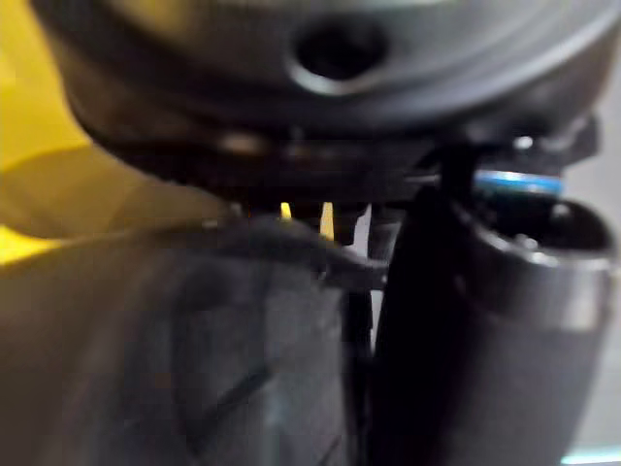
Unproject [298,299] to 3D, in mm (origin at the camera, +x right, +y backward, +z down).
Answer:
(-8, -87, 16)

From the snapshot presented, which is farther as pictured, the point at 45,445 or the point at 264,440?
the point at 264,440

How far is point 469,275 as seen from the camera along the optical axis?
0.144 ft

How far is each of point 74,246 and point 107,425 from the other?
4.5cm

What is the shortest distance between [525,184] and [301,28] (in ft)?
0.133

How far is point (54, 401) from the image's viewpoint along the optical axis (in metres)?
0.049

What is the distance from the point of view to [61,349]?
0.052 m

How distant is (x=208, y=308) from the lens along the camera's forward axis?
2.71 inches

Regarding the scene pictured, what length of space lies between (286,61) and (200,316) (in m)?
0.055

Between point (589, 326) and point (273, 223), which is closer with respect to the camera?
point (589, 326)

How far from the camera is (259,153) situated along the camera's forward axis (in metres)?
0.053

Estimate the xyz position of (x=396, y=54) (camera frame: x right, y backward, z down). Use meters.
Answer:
(0.010, -0.040, -0.026)

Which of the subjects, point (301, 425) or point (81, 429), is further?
point (301, 425)

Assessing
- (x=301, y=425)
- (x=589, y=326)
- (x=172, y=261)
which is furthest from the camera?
(x=301, y=425)

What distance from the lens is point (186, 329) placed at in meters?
0.064

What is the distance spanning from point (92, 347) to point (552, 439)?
82 mm

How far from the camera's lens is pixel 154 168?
6.2 centimetres

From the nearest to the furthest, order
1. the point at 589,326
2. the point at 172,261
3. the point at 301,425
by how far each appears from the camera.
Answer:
the point at 589,326 → the point at 172,261 → the point at 301,425

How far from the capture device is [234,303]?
0.074m

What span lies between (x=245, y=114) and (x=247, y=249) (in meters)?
0.035

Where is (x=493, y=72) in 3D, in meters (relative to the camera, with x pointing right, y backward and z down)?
(0.024, -0.040, -0.024)

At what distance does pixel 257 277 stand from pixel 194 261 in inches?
0.66

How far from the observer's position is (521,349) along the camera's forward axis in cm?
4.2
